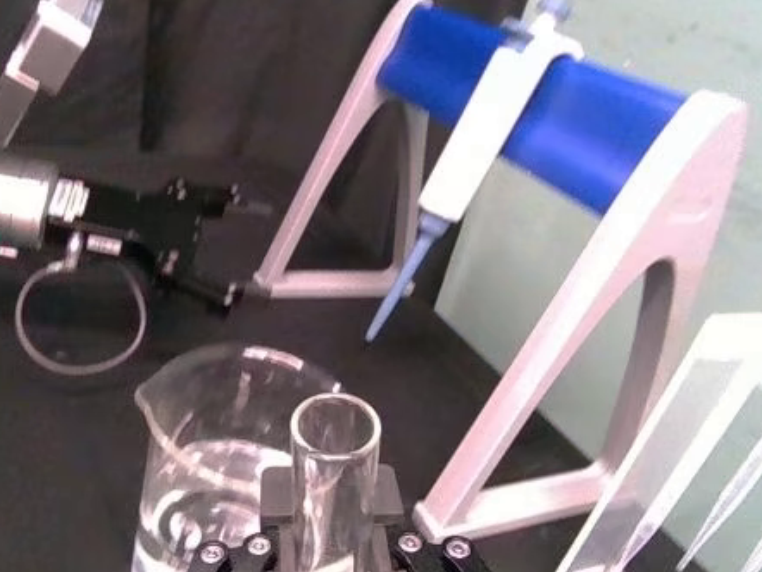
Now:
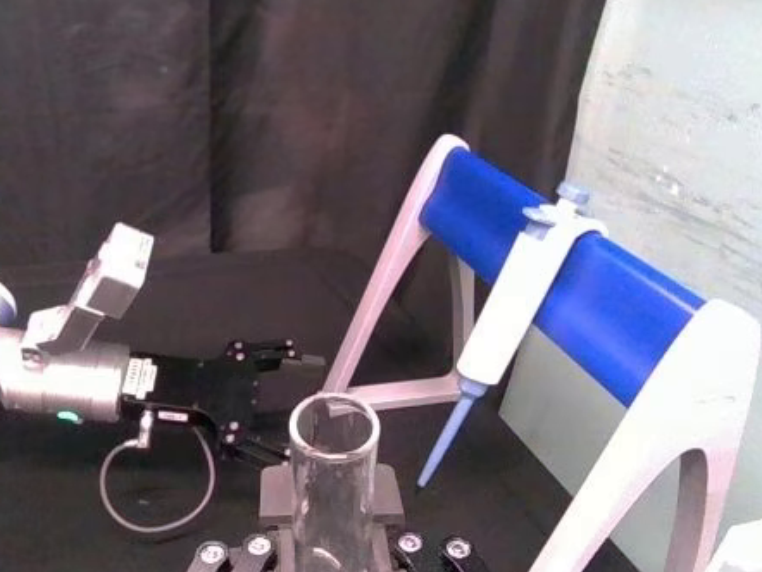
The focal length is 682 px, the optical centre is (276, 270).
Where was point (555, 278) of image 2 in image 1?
[528, 102]
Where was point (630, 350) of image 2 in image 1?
[605, 162]
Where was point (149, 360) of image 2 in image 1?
[80, 183]
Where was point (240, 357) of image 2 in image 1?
[181, 196]
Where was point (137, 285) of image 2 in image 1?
[81, 43]
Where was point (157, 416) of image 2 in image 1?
[87, 242]
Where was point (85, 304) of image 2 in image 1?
[16, 69]
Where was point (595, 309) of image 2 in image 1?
[570, 128]
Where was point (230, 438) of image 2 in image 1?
[168, 269]
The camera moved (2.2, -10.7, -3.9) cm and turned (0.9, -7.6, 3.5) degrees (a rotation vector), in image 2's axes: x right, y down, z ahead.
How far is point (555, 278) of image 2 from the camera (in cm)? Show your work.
In image 1: (528, 102)
Lens distortion: small
With the camera's turn undone = (528, 102) rotated by (-0.9, 7.6, -3.5) degrees = (624, 85)
Parallax in y = 85 − 278 = -193 px
Pixels from centre = 85 − 270 = -185 px
Depth = (focal length × move down − pixels from centre × move ahead) ÷ parallax = (682 × (-10.7) − (-185) × (-3.9)) ÷ (-193) = (-7297.4 − 721.5) ÷ (-193) = -8018.9 ÷ (-193) = 41.5 cm
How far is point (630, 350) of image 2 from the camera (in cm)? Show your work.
In image 1: (605, 162)
Lens distortion: small
With the camera's turn undone = (605, 162) rotated by (-0.9, 7.6, -3.5) degrees = (716, 141)
Parallax in y = 141 − 350 = -209 px
Pixels from centre = 141 − 270 = -129 px
Depth = (focal length × move down − pixels from centre × move ahead) ÷ parallax = (682 × (-10.7) − (-129) × (-3.9)) ÷ (-209) = (-7297.4 − 503.1) ÷ (-209) = -7800.5 ÷ (-209) = 37.3 cm
